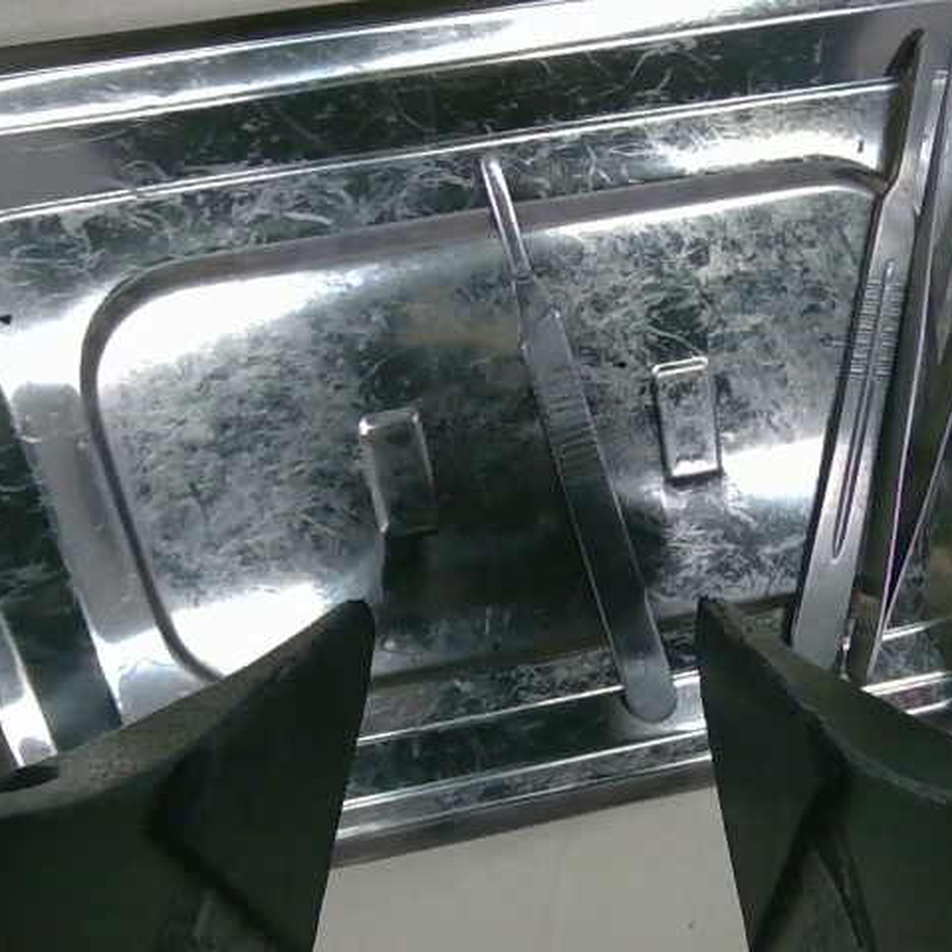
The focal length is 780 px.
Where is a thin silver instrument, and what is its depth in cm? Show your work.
Location: (546, 346)
Opposite edges: (489, 156), (658, 720)
Apparent size = sqrt((658 - 489)**2 + (720 - 156)**2) = 589 px
Physical size ~ 12.6 cm
Depth = focal length * physical size / apparent size = 780 * 12.6 / 589 = 16.7 cm
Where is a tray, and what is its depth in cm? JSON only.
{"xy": [223, 302], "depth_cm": 14.4}
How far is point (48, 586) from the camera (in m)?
0.153
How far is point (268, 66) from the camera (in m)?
0.133
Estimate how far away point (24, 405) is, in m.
0.144
